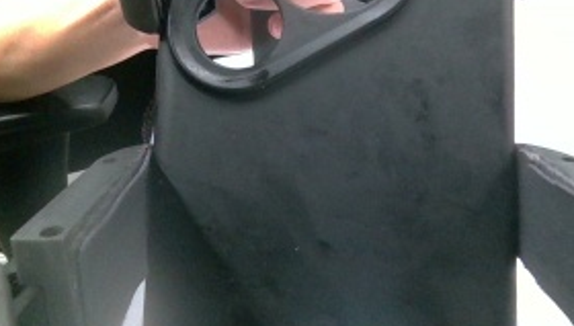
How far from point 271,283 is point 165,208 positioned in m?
0.03

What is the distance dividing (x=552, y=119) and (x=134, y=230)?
0.988 ft

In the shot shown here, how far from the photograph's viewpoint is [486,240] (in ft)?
0.28

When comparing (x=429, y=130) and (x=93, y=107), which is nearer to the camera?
(x=429, y=130)

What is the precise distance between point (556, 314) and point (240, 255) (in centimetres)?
15.9

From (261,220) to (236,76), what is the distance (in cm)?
2.7

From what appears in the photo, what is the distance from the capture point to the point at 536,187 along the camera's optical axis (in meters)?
0.08

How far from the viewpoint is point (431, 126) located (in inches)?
3.28

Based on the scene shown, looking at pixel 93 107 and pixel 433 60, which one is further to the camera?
pixel 93 107

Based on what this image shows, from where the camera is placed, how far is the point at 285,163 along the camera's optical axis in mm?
83

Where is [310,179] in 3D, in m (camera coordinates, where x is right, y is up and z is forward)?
(0.004, -0.003, 0.084)

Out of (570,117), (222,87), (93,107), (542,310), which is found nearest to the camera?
(222,87)

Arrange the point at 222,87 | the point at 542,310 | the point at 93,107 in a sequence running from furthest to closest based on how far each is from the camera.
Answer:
1. the point at 93,107
2. the point at 542,310
3. the point at 222,87

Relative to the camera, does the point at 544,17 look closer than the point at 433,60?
No

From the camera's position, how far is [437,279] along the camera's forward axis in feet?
0.28

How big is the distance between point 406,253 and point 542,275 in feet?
0.08

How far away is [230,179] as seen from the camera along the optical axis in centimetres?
8.3

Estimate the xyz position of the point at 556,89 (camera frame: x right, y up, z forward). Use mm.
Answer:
(202, 55, 328)

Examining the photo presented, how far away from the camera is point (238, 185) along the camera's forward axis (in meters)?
0.08

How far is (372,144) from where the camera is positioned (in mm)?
83

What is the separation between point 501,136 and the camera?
0.08 metres

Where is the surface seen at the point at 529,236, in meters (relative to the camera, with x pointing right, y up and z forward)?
(0.045, -0.014, 0.083)
